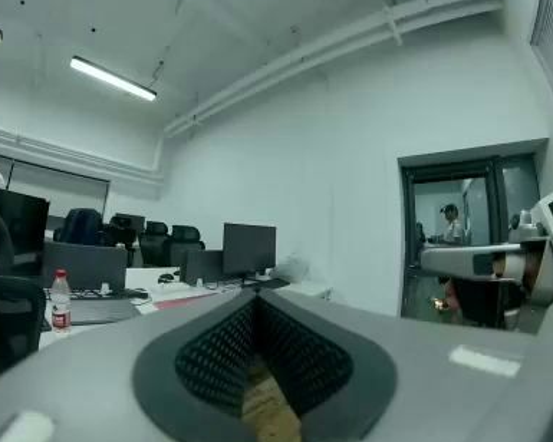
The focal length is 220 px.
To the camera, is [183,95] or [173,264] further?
[183,95]

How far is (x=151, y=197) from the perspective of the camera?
3.848 meters

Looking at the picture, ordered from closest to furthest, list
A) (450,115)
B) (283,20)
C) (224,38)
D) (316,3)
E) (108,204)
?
(450,115), (316,3), (283,20), (224,38), (108,204)

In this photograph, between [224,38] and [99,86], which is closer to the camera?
[224,38]

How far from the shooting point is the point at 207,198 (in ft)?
9.781

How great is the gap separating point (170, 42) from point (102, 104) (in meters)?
1.849

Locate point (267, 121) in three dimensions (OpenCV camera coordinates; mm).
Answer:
(-91, -1205, 2431)

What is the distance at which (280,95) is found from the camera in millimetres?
2344

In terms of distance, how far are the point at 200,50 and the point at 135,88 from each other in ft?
3.216

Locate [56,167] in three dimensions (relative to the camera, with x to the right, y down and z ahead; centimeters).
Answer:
(-363.7, -74.8, 248.1)

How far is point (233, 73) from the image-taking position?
103.28 inches

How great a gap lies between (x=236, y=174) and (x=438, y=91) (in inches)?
90.86

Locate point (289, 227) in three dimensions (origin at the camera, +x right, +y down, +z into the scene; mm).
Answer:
(127, 65, 2133)

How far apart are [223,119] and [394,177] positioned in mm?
2549

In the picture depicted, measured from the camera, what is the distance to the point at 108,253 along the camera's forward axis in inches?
38.18

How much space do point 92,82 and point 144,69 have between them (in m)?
0.998

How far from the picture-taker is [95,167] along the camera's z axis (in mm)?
2831

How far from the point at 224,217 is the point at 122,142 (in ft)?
8.033

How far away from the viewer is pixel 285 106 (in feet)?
7.525

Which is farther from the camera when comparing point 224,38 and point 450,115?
point 224,38

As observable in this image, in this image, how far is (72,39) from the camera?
147.2 centimetres

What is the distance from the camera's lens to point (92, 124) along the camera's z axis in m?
2.626

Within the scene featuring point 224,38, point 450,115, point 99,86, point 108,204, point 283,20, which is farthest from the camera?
point 108,204
